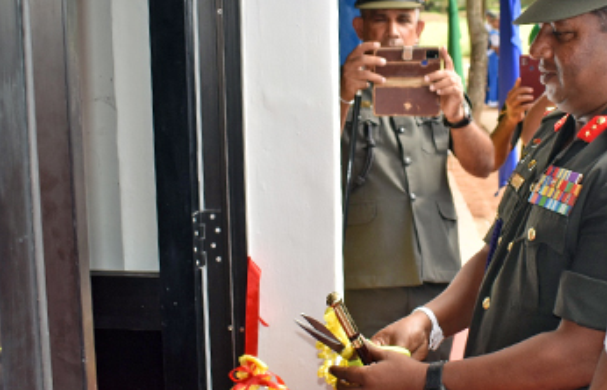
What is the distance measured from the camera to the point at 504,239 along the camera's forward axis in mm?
1888

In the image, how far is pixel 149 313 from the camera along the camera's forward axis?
6.62ft

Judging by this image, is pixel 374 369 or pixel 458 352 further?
pixel 458 352

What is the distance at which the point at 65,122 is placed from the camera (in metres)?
1.44

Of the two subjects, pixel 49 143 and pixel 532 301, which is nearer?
pixel 49 143

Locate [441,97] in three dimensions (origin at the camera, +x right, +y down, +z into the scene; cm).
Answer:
(47, -33, 277)

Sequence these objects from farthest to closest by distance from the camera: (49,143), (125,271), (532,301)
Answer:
(125,271) > (532,301) > (49,143)

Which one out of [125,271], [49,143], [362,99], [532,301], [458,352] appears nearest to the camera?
[49,143]

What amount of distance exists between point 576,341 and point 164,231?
0.93m

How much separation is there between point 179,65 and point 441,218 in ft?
4.94

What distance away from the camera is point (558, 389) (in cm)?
154

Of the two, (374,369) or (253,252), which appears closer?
(374,369)

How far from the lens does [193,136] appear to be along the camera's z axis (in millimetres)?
1884

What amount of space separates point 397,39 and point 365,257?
0.88m

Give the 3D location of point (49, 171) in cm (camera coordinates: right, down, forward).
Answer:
(-42, -4, 142)

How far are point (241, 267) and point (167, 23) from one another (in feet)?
2.08

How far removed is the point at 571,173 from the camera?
167 cm

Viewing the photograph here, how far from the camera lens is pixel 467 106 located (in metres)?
3.05

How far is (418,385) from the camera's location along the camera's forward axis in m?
1.73

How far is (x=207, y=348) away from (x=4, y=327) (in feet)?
2.31

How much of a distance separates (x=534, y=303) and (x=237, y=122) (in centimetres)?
87

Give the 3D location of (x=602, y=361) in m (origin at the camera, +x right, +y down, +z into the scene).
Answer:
(0.37, 0.21, 0.99)

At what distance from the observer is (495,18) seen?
21.0m
